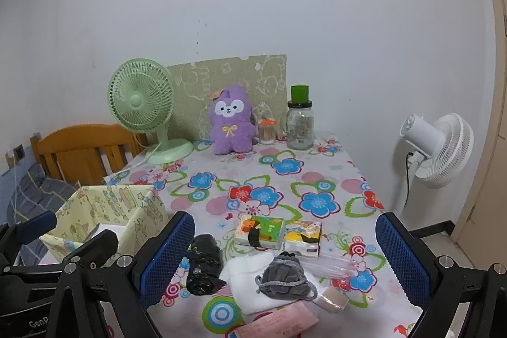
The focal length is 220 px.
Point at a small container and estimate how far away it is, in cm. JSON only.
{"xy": [299, 117], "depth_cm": 63.5}
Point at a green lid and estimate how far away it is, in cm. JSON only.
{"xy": [299, 93], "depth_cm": 61.4}
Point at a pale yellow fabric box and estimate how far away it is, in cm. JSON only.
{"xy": [119, 205], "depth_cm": 31.8}
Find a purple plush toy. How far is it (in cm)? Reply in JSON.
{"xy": [233, 132], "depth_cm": 64.4}
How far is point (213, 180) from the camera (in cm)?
52.2
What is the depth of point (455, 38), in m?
0.663
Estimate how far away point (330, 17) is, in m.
0.645
